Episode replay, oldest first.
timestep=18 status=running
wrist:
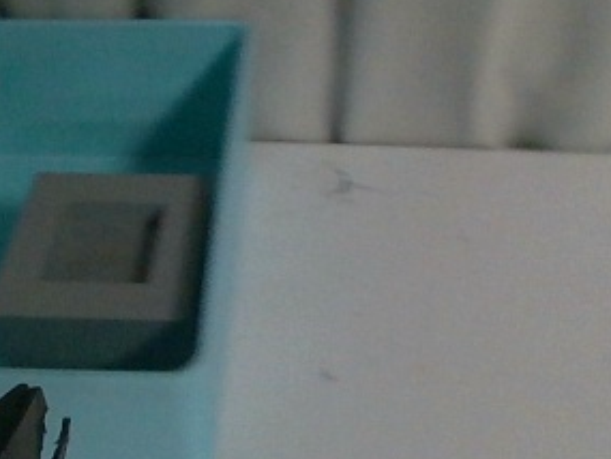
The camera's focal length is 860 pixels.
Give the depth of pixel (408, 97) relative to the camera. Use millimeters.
527 millimeters.
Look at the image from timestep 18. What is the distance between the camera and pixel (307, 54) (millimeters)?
510 millimeters.
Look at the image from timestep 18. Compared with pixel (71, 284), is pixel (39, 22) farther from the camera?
Yes.
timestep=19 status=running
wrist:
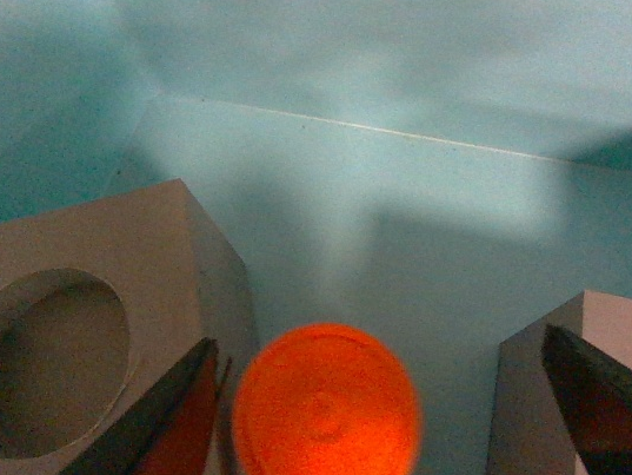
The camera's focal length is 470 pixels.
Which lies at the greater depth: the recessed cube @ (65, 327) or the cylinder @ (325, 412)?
The recessed cube.
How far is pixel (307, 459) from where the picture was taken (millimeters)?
106 millimeters.
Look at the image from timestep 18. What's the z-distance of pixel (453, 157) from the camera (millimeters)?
555 millimeters.
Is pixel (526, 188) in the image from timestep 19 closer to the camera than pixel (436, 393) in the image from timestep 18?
Yes.
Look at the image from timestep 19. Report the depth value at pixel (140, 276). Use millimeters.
134 millimeters.
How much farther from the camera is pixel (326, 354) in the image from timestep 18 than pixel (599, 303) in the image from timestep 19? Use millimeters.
329 millimeters.
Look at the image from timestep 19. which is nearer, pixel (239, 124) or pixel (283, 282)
Pixel (283, 282).
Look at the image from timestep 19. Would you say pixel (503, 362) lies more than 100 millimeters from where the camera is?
Yes.
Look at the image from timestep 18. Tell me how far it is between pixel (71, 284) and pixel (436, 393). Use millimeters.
191 millimeters.
